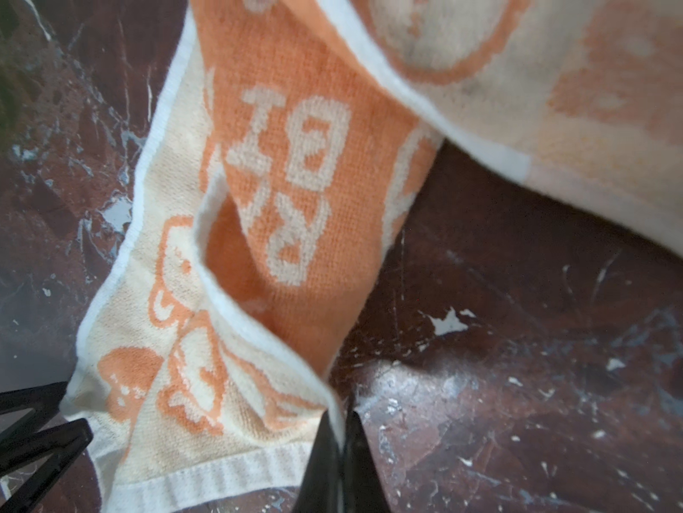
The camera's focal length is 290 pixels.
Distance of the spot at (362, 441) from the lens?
about 0.08 m
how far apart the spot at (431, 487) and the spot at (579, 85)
about 0.14 m
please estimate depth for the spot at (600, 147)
about 0.08 m
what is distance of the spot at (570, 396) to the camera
about 0.10 m
